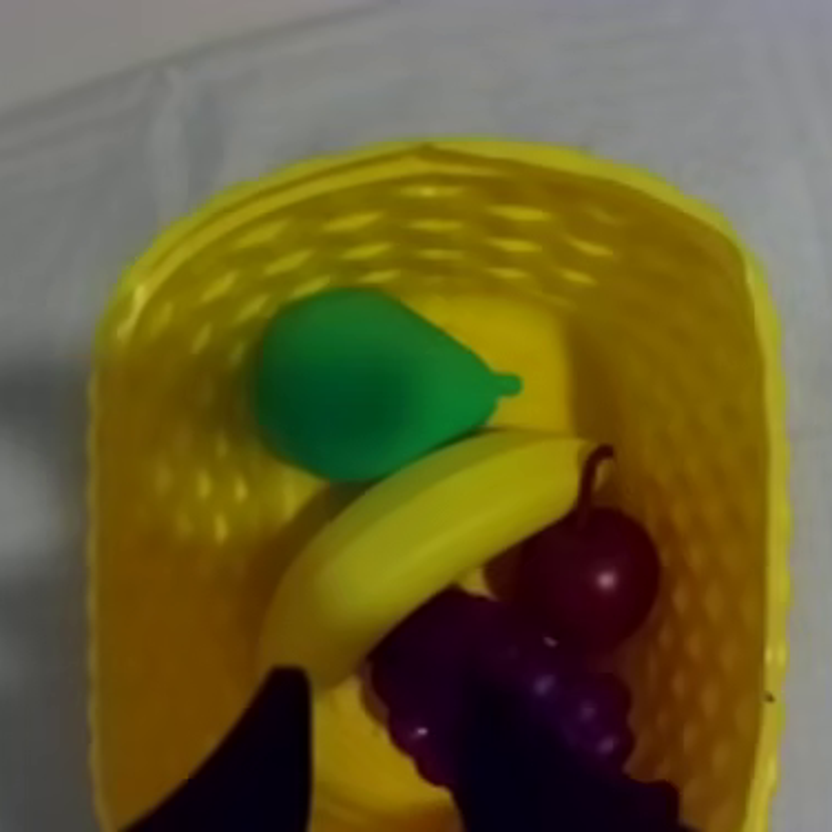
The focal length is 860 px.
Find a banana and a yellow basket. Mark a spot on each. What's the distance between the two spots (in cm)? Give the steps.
Banana: at (485, 490), depth ≈ 27.1 cm
Yellow basket: at (574, 266), depth ≈ 27.3 cm
Difference across the image ≈ 7.9 cm
Depth difference = 27.3 - 27.1 = 0.2 cm
Total distance = sqrt(difference across the image^2 + depth difference^2) = sqrt(7.9^2 + 0.2^2) = 7.9 cm
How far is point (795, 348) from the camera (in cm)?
30.9
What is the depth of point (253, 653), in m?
0.300
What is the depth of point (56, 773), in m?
0.336
